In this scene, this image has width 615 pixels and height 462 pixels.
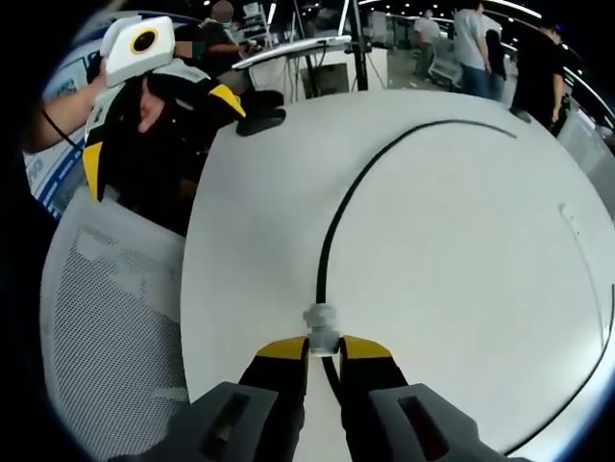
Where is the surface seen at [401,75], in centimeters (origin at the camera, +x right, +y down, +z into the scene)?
(153.4, -296.0, 254.9)

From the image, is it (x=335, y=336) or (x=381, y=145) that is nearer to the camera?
(x=335, y=336)

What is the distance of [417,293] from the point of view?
0.485 ft

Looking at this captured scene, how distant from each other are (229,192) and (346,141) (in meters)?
0.18

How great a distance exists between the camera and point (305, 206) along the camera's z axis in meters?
0.21

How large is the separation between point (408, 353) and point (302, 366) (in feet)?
0.32

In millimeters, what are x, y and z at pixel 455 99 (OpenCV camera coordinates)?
(385, -385, 360)

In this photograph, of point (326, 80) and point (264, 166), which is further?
point (326, 80)

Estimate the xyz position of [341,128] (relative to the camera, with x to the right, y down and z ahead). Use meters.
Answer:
(0.041, -0.180, 0.294)

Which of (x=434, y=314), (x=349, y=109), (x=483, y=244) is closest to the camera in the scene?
(x=434, y=314)

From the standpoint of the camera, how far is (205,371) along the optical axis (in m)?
0.14

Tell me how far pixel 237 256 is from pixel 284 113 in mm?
284

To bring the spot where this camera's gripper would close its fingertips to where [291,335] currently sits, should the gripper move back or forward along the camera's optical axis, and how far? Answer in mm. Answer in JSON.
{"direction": "forward", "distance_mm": 21}

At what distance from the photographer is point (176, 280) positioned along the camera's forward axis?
0.729ft

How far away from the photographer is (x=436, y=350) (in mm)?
120

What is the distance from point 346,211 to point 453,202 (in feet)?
0.41

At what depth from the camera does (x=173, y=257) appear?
234 millimetres

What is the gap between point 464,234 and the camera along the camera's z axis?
0.17 meters

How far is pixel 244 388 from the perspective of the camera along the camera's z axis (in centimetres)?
5.2

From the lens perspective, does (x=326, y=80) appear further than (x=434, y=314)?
Yes

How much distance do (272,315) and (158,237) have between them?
21.1 centimetres

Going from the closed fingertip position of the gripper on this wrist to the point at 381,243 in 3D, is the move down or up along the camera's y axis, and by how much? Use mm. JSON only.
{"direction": "up", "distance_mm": 58}

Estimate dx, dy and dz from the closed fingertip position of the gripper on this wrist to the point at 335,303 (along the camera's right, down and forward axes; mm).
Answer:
(11, -11, 30)

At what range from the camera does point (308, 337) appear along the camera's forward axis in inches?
4.17

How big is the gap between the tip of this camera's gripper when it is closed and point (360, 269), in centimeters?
6.5

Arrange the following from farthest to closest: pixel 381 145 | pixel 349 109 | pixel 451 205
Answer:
pixel 349 109 > pixel 381 145 > pixel 451 205

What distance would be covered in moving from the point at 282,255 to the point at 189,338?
0.418 ft
